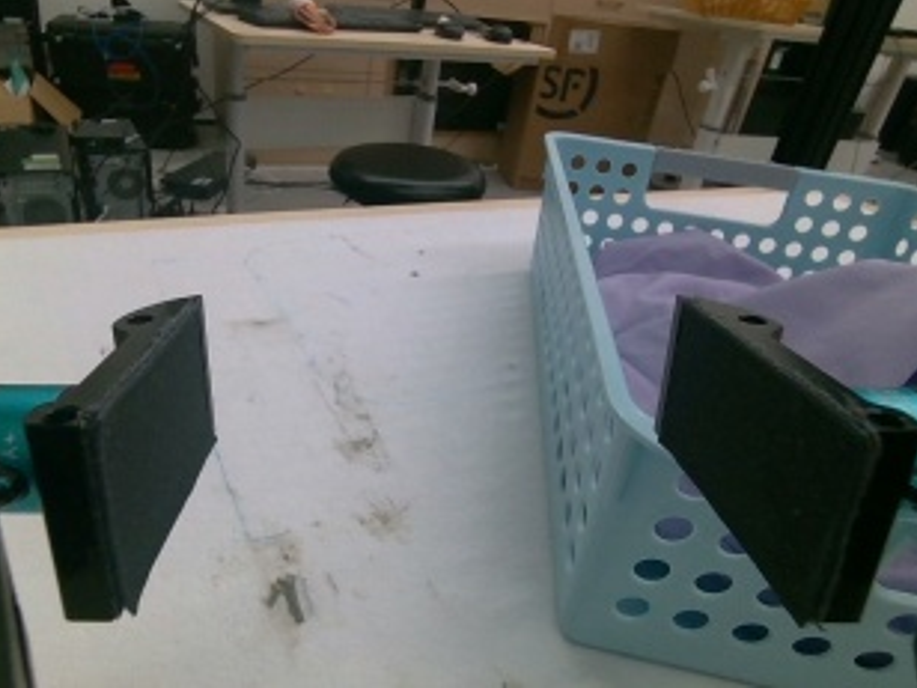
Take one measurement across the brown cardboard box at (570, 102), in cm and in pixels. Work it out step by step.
True size ≈ 54.9 cm
Endpoints: (516, 89), (646, 121)
Apparent size = √((646 - 516)² + (121 - 89)²) = 134 px
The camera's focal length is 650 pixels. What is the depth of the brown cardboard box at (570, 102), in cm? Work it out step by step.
Distance from the camera = focal length × true size / apparent size = 650 × 54.9 / 134 = 266.3 cm
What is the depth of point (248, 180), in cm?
244.8
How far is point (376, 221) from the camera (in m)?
0.46
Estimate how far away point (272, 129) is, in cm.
186.4
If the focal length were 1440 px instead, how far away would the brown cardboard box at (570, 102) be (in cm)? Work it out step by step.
Distance from the camera = focal length × true size / apparent size = 1440 × 54.9 / 134 = 590.0 cm
